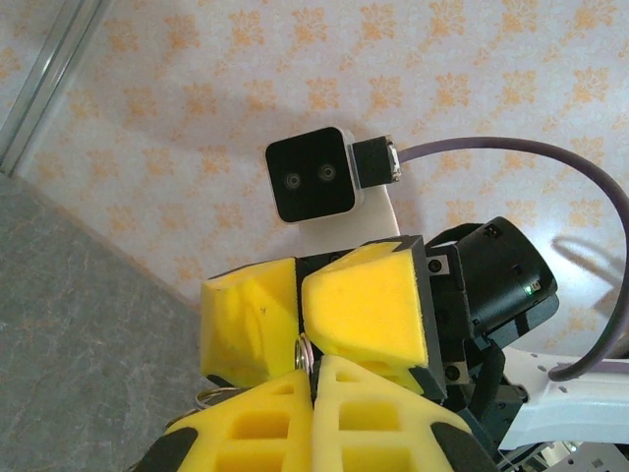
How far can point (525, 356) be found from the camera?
0.299m

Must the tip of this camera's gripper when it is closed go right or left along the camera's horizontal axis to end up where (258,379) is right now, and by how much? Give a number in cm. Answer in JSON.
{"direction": "left", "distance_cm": 1.8}

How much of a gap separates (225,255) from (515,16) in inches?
22.31

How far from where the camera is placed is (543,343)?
685 mm

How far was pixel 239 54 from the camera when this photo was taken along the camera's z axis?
58.2 centimetres

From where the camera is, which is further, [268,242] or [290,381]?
[268,242]

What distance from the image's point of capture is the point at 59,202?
26.62 inches

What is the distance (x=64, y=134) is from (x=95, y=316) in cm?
32.7

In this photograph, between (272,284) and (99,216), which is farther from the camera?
(99,216)

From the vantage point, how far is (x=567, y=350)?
685 millimetres

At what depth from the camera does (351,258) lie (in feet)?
0.406

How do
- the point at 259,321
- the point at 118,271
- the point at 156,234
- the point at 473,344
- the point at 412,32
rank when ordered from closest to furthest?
the point at 259,321
the point at 473,344
the point at 412,32
the point at 118,271
the point at 156,234

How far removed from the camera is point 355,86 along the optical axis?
0.578m

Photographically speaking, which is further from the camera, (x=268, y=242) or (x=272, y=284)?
(x=268, y=242)

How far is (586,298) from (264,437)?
756 millimetres

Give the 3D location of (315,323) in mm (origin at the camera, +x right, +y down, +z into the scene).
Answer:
(2, 22, 98)

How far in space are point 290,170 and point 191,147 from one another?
487 millimetres

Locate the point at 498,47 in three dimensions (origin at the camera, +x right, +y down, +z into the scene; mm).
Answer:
(268, -268, 544)

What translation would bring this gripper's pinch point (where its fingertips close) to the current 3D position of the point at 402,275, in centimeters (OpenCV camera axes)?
(2.5, -2.4, 1.5)

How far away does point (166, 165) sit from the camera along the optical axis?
0.641 metres

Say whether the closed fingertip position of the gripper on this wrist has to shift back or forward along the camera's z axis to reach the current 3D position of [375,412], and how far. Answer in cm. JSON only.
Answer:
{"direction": "back", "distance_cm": 2.2}

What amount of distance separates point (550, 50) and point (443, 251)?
1.754 feet

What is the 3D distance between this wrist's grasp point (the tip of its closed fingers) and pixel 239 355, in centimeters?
3.4

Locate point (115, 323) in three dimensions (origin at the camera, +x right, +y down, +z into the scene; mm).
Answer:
(-268, 119, 530)

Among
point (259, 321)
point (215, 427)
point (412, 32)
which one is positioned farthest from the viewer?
point (412, 32)

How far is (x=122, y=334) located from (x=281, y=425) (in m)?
0.527

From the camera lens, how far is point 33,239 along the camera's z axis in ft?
1.794
